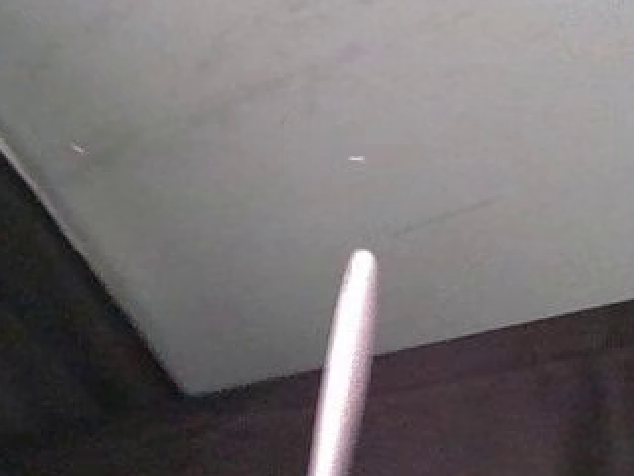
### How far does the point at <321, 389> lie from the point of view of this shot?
~51.7 centimetres

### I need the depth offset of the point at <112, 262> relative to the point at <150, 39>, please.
~19.5 centimetres

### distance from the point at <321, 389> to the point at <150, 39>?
~45.7 centimetres

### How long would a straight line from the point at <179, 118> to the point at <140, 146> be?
~7.0 centimetres

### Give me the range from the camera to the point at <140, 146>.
~89.3 centimetres

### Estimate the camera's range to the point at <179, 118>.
~85.3 centimetres

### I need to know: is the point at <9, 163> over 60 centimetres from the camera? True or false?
true

